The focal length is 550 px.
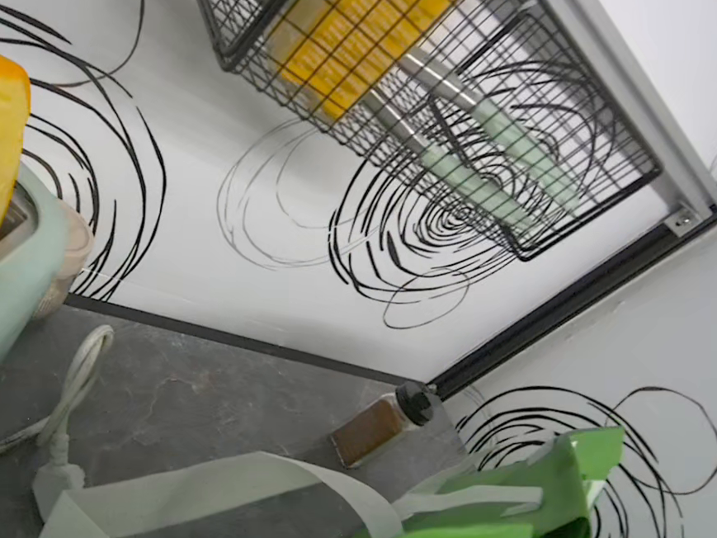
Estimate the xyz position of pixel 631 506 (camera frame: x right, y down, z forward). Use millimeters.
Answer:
(328, 285, 833)

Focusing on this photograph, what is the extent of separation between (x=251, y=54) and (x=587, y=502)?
312 millimetres

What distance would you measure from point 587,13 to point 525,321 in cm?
53.3

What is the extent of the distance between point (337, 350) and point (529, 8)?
46.4 centimetres

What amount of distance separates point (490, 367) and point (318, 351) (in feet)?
1.03

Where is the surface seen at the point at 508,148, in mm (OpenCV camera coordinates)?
(76, -62, 341)

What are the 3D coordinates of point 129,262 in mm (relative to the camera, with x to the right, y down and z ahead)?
(-225, -5, 505)

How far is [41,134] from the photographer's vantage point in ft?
1.24

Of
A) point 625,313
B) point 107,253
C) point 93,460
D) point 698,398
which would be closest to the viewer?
point 93,460

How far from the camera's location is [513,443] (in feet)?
3.05

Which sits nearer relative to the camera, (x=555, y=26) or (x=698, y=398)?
(x=555, y=26)

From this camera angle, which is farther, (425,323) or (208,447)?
(425,323)

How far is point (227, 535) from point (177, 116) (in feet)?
1.06

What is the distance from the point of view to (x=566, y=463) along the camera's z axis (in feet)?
1.43

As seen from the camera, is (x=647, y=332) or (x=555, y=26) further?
(x=647, y=332)

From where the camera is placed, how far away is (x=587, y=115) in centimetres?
63.9

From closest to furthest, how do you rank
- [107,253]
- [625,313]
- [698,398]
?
[107,253]
[698,398]
[625,313]

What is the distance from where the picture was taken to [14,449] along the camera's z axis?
1.089 ft

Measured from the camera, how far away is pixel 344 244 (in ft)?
2.09

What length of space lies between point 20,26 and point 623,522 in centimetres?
87.5

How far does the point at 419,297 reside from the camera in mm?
778

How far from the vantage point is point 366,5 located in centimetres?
20.8

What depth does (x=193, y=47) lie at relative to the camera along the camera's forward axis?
0.39 meters
